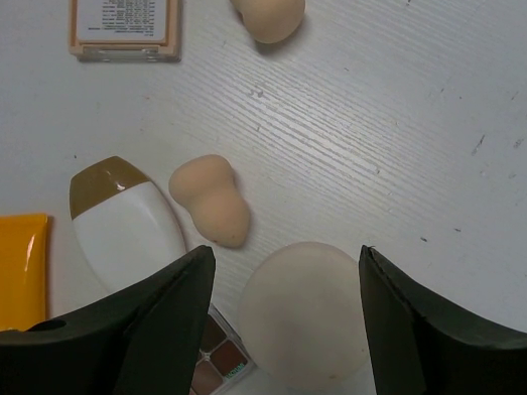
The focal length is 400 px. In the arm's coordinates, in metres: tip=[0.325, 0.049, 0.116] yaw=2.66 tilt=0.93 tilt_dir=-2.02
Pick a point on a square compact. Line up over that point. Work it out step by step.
Square compact: at (225, 362)
Where the gripper would land: (299, 246)
Error right in the image ≈ -0.047 m
Error up in the image ≈ -0.074 m
Image right, in the arm's axes = (cos(yaw), sin(yaw)) = (cos(2.66), sin(2.66)) = (-0.886, 0.463)
Image up, in the arm's axes = (-sin(yaw), cos(yaw)) = (-0.463, -0.886)
Move = error right · image right + error up · image up = -0.047 · (-0.886, 0.463) + (-0.074) · (-0.463, -0.886) = (0.076, 0.044) m
Target = tip + move = (0.325, 0.049) + (0.076, 0.044) = (0.401, 0.093) m
Length of the move = √(0.076² + 0.044²) = 0.088 m
Lined up already (within 0.02 m)? 0.088 ≥ 0.02, so no
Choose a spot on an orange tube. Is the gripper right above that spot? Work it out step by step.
Orange tube: at (14, 239)
Where the gripper would land: (299, 246)
Error right in the image ≈ -0.184 m
Error up in the image ≈ 0.002 m
Image right, in the arm's axes = (cos(yaw), sin(yaw)) = (cos(2.66), sin(2.66)) = (-0.886, 0.463)
Image up, in the arm's axes = (-sin(yaw), cos(yaw)) = (-0.463, -0.886)
Move = error right · image right + error up · image up = -0.184 · (-0.886, 0.463) + 0.002 · (-0.463, -0.886) = (0.162, -0.087) m
Target = tip + move = (0.325, 0.049) + (0.162, -0.087) = (0.487, -0.038) m
Length of the move = √(0.162² + (-0.087)²) = 0.184 m
Lined up (within 0.02 m)? 0.184 ≥ 0.02, so no
